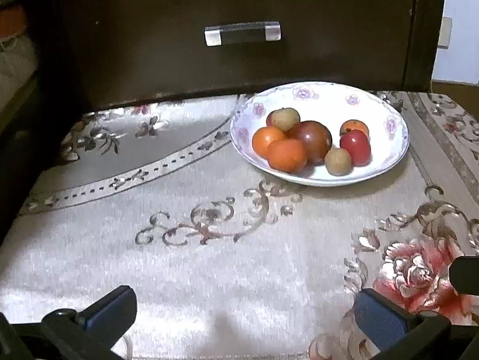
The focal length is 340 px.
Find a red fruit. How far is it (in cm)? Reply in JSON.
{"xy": [355, 148], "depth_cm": 29.1}
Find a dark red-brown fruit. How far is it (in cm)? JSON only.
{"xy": [314, 138], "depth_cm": 29.3}
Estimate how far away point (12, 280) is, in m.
0.24
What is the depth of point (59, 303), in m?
0.23
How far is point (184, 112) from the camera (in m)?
0.40
